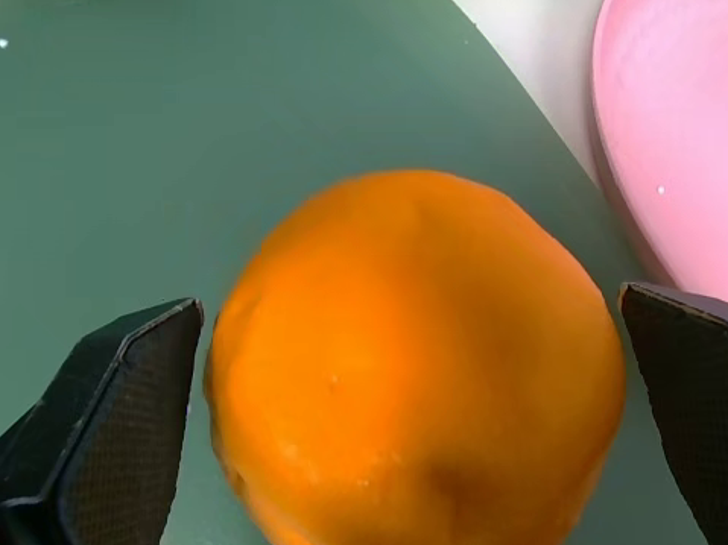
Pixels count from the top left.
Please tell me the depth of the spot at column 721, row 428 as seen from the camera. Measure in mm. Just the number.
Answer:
75
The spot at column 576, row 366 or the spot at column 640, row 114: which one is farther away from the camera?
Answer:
spot at column 640, row 114
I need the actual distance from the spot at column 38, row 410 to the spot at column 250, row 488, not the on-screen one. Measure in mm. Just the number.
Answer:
32
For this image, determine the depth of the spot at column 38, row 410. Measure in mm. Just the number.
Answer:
64
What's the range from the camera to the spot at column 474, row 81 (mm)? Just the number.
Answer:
180
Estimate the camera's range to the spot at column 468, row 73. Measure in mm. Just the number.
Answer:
180
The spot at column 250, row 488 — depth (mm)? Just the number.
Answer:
84
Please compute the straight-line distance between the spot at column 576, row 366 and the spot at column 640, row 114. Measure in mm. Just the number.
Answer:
127
